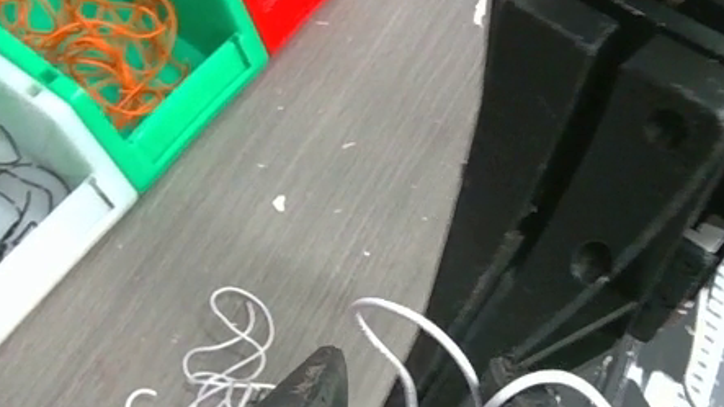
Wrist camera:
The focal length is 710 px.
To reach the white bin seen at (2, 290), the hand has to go left.
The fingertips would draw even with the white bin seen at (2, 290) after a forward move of 0.129 m.
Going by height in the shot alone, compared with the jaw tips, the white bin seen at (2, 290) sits higher.
